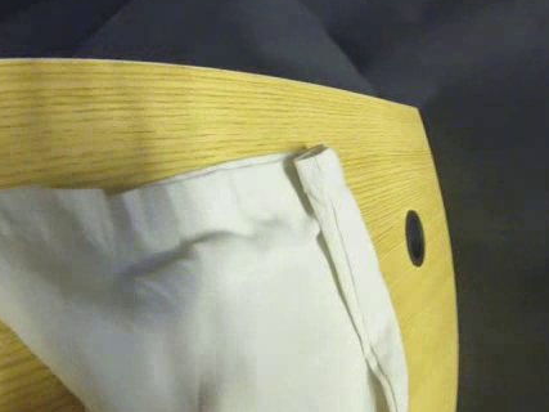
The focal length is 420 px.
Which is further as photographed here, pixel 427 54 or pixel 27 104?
pixel 427 54

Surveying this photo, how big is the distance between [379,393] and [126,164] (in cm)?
22.1

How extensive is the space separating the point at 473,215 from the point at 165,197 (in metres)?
0.447

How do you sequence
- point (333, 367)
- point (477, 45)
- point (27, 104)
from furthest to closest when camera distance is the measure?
point (477, 45)
point (333, 367)
point (27, 104)

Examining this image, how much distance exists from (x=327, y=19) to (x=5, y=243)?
0.448 metres

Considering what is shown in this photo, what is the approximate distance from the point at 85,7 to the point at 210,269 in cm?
42.1

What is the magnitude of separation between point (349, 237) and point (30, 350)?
0.605ft

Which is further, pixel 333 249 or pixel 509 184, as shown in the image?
pixel 509 184

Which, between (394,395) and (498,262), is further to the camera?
(498,262)

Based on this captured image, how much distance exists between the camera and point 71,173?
0.127 m

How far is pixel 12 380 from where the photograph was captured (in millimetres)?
93

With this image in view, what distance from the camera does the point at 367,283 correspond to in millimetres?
247

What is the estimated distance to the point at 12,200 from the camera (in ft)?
0.333

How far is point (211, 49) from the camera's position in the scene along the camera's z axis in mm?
460

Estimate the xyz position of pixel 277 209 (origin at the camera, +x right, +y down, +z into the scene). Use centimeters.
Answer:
(0.1, 0.2, 20.6)

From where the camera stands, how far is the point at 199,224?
0.534 ft

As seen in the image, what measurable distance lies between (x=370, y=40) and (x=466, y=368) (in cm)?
50.5

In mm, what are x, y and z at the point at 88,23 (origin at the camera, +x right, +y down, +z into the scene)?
(-208, -260, 419)

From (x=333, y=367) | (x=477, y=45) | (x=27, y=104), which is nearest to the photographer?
(x=27, y=104)

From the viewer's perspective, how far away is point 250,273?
17.5 centimetres

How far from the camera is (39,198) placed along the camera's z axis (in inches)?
4.28

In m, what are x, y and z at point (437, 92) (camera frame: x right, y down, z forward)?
(0.209, -0.161, 0.471)

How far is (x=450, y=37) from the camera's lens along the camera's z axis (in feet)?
1.358
